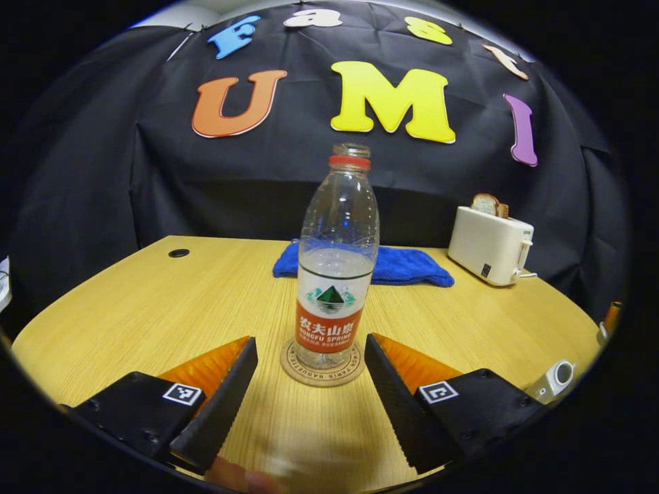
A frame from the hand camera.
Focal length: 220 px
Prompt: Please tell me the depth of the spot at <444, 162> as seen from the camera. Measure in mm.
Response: About 468 millimeters.

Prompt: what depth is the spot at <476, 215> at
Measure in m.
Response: About 0.389 meters.

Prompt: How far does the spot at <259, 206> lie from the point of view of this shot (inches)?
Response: About 20.3 inches.

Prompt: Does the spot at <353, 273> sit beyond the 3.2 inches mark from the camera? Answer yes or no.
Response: Yes.

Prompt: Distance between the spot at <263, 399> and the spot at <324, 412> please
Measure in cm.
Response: About 5.0 centimeters.

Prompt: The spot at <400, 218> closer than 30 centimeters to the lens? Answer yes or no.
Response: No.

